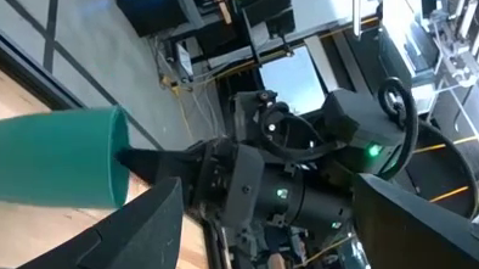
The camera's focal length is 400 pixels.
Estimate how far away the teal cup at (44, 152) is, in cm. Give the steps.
Real size ≈ 6.4 cm
Opposite edges: (44, 113), (44, 205)
Size in pixels = 205 - 113 = 92 px
Distance from the camera = focal length * real size / size in pixels = 400 * 6.4 / 92 = 27.8 cm
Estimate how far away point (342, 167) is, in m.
0.317
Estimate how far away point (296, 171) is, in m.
0.334
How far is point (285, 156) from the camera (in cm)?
32.7
